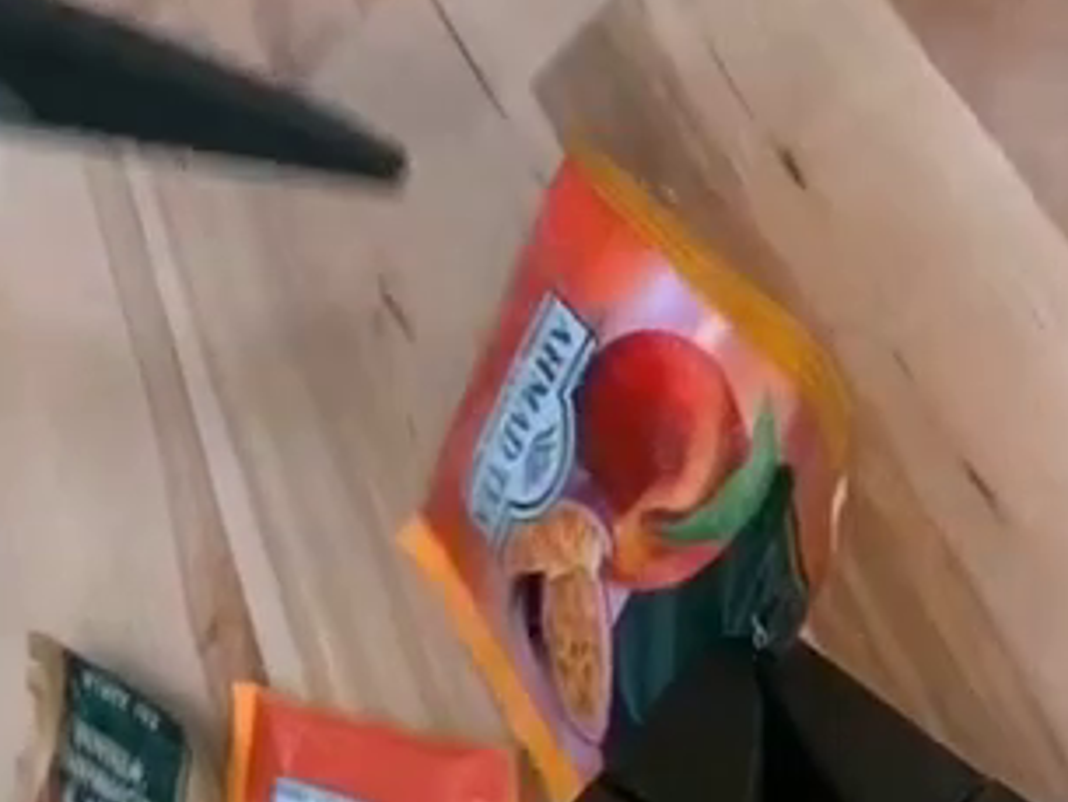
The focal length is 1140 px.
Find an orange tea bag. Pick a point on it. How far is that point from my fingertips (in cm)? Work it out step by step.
Where the fingertips would meet: at (771, 677), depth ≈ 10.9 cm
Orange tea bag: at (621, 534), depth ≈ 12.8 cm
Forward = object depth − fingertip depth = 12.8 − 10.9 = 1.9 cm
Right of the fingertips ≈ -1.5 cm
Down from the fingertips ≈ -1.3 cm
Straight-line distance = √(forward² + right² + down²) = √(1.9² + (-1.5)² + (-1.3)²) = 2.7 cm
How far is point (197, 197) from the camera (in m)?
0.21
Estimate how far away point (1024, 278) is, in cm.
11.4
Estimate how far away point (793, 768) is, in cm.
8.3
